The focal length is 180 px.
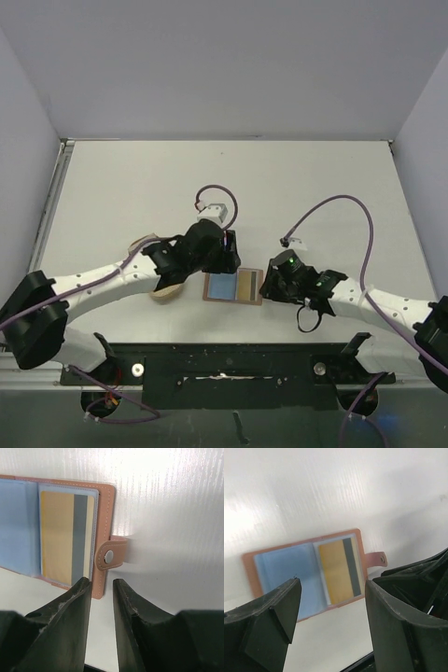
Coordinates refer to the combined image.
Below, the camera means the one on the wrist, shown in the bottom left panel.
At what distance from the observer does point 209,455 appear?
0.394ft

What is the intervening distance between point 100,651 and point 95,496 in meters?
0.167

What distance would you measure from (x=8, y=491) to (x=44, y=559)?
0.237 feet

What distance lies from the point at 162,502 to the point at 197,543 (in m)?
0.040

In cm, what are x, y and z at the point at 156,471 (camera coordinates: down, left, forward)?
(-6.5, -3.2, 13.2)

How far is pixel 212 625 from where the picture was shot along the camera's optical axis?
0.103 ft

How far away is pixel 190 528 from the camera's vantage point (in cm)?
13.7

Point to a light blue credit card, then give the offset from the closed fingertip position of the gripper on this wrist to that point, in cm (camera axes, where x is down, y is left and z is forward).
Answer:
(5, 518), offset (-6.0, 10.1, 2.9)

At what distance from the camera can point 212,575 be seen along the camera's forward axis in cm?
14.3

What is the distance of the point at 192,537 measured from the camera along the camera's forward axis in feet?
0.455

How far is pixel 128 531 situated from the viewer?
15.2cm

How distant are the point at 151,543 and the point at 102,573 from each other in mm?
53

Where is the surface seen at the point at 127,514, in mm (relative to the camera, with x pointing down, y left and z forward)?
(-37, -13, 148)

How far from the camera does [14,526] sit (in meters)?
0.177

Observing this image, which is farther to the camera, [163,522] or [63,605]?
[163,522]

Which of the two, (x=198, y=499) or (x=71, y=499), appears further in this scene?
(x=71, y=499)

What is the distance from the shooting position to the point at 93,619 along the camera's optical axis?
195mm

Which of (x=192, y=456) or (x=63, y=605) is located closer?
(x=63, y=605)
